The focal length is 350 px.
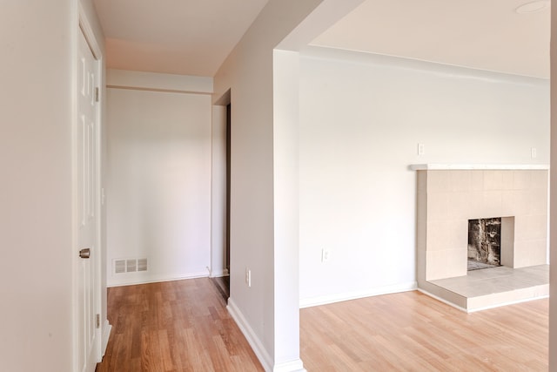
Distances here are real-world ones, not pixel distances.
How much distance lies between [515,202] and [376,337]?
8.40 feet

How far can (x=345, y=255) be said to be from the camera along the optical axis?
350cm

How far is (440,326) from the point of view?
9.56 ft

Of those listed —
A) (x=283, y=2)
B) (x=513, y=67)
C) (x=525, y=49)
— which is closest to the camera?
(x=283, y=2)

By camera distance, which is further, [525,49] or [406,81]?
[406,81]

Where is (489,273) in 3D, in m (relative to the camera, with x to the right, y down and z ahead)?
(2.33, 0.97, 3.91)

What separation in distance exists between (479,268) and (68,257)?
4.21m

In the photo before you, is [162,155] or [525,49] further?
[162,155]

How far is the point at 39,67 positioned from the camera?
1076 millimetres

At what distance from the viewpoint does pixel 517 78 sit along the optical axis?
13.6 feet

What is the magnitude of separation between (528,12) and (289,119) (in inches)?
69.3

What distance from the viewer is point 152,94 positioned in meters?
4.05

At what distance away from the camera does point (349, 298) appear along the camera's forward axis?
3.51 m

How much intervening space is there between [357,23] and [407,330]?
2.39m

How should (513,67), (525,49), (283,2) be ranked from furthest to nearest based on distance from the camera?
(513,67) > (525,49) > (283,2)

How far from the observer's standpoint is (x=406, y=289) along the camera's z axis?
375cm

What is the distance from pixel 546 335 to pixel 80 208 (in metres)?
3.37

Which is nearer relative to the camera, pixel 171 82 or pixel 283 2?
pixel 283 2

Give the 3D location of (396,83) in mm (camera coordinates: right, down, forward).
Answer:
(1224, -1066, 3678)

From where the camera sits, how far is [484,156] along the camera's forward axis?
4121 millimetres

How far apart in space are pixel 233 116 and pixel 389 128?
5.33 feet

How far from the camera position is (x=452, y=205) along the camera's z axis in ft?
12.3

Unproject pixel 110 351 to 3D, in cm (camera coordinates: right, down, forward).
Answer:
(-116, 115, 246)
